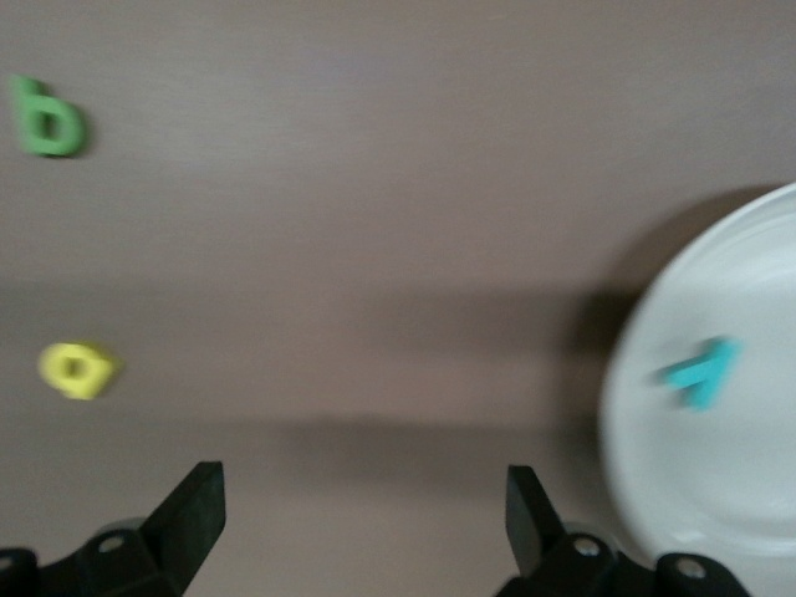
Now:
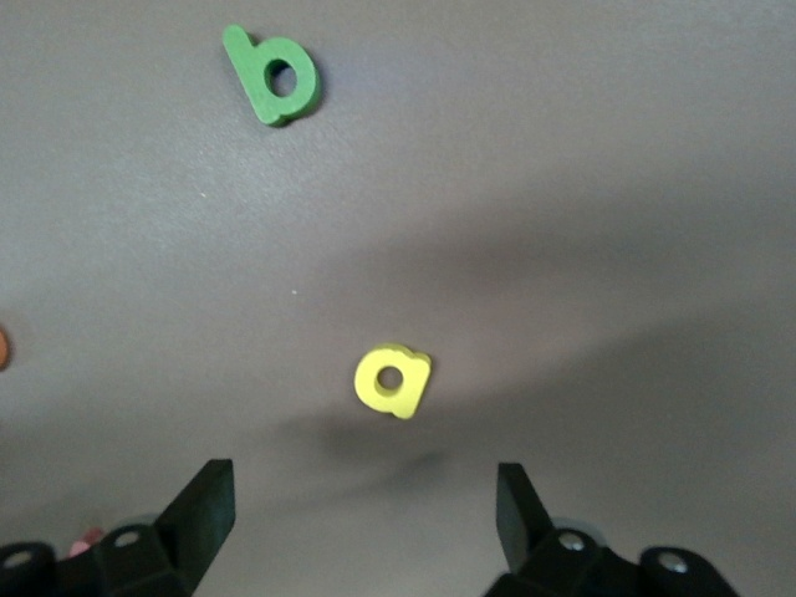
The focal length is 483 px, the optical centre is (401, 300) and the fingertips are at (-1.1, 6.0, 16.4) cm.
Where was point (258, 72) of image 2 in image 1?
[30, 116]
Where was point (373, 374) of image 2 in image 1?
[62, 360]
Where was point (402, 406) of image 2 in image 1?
[82, 389]
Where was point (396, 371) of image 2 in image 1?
[82, 363]
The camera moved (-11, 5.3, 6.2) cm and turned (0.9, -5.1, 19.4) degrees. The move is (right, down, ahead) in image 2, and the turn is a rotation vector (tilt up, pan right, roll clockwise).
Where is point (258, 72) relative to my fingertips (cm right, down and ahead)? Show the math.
Same point in image 1: (30, 116)
Lens distortion: small
With the camera's turn undone = (30, 116) rotated by (-0.9, 5.1, -19.4) degrees = (60, 253)
Shift in x = 60 - 258 = -198 px
Pixels from centre = 60 - 401 = -341 px
Depth = (focal length * move right - pixels from centre * move ahead) / shift = (483 * (-11) - (-341) * 6.2) / (-198) = (-5313 - (-2114.2)) / (-198) = -3198.8 / (-198) = 16.2 cm
Right of the camera = (x - centre x) * depth / focal length = (258 - 401) * 16.2 / 483 = -4.8 cm
Down from the camera = (y - centre y) * depth / focal length = (72 - 300) * 16.2 / 483 = -7.6 cm
From the fingertips = (right, down, depth) - fingertips = (-4.8, -7.6, 16.2) - (-1.1, 6.0, 16.4) = (-3.7, -13.6, -0.2) cm
Between the fingers? no
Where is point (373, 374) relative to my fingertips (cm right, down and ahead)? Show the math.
Same point in image 1: (62, 360)
Lens distortion: small
With the camera's turn undone = (62, 360) rotated by (-0.9, 5.1, -19.4) degrees = (158, 461)
Shift in x = 158 - 373 = -215 px
Pixels from centre = 158 - 401 = -243 px
Depth = (focal length * move right - pixels from centre * move ahead) / shift = (483 * (-11) - (-243) * 6.2) / (-215) = (-5313 - (-1506.6)) / (-215) = -3806.4 / (-215) = 17.7 cm
Right of the camera = (x - centre x) * depth / focal length = (373 - 401) * 17.7 / 483 = -1.0 cm
Down from the camera = (y - centre y) * depth / focal length = (374 - 300) * 17.7 / 483 = 2.7 cm
From the fingertips = (right, down, depth) - fingertips = (-1.0, 2.7, 17.7) - (-1.1, 6.0, 16.4) = (0.1, -3.3, 1.3) cm
Between the fingers? no
